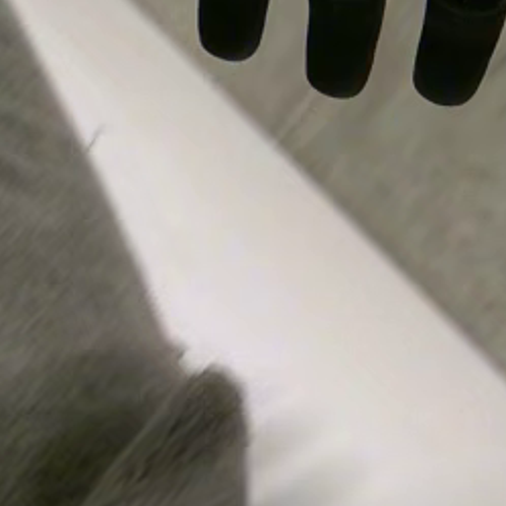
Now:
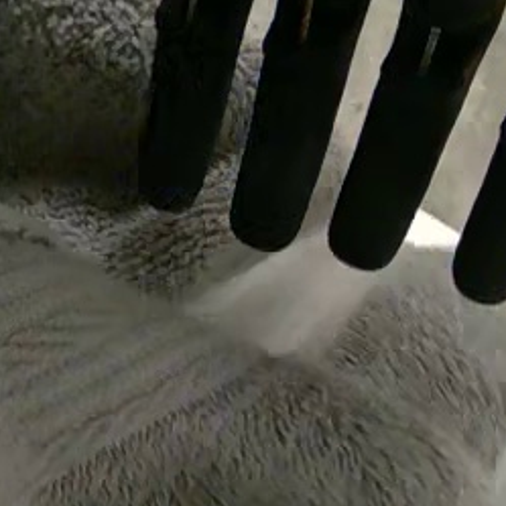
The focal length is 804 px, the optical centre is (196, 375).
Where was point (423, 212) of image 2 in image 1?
[298, 172]
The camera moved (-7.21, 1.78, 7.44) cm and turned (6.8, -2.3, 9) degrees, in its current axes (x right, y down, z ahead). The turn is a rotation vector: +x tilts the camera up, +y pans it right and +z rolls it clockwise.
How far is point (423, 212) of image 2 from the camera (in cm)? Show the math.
In image 1: (298, 172)
Lens distortion: small
Without the rotation = (298, 172) rotated by (-6.8, 2.3, -9) degrees = (303, 254)
Parallax in x = 303 − 423 = -120 px
Pixels from centre = 303 − 196 = 107 px
Depth = (focal length × move right − pixels from centre × move ahead) ÷ parallax = (804 × (-7.21) − 107 × 7.44) ÷ (-120) = (-5796.84 − 796.08) ÷ (-120) = -6592.92 ÷ (-120) = 54.9 cm
